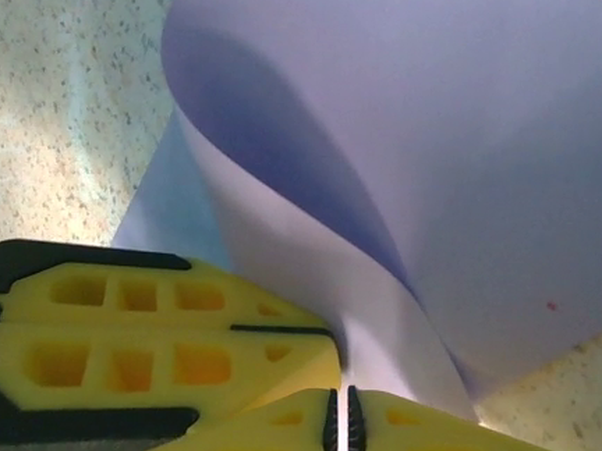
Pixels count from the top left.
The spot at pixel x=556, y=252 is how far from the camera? 7.6 cm
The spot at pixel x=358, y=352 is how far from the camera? 11.3 cm
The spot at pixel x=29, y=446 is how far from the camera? 7.8 cm
